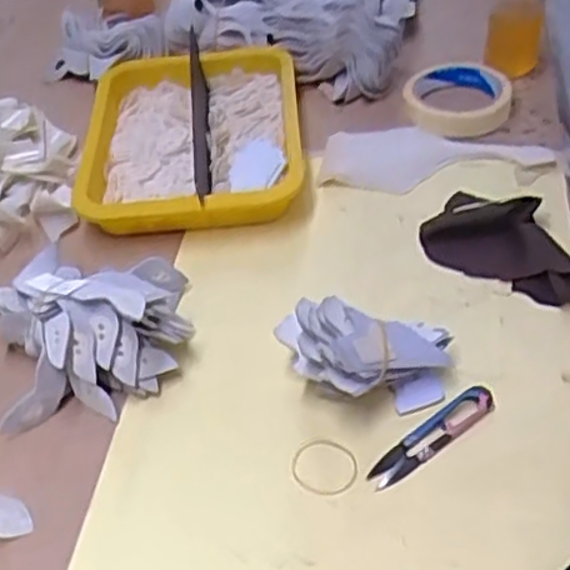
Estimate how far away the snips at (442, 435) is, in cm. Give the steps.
Endpoints: (370, 481), (488, 388)
Real size ≈ 9.8 cm
Size in the image = √((488 − 370)² + (481 − 388)²) = 150 px
Focal length ≈ 810 px
Distance from the camera = focal length × real size / size in the image = 810 × 9.8 / 150 = 52.9 cm
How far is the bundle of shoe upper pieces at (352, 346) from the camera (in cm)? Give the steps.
Endpoints: (287, 315), (447, 368)
Real size ≈ 11.3 cm
Size in the image = √((447 − 287)² + (368 − 315)²) = 169 px
Distance from the camera = focal length × real size / size in the image = 810 × 11.3 / 169 = 54.2 cm
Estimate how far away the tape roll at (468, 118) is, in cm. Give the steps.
Endpoints: (402, 95), (512, 95)
Real size ≈ 10.7 cm
Size in the image = 512 − 402 = 110 px
Distance from the camera = focal length × real size / size in the image = 810 × 10.7 / 110 = 78.8 cm
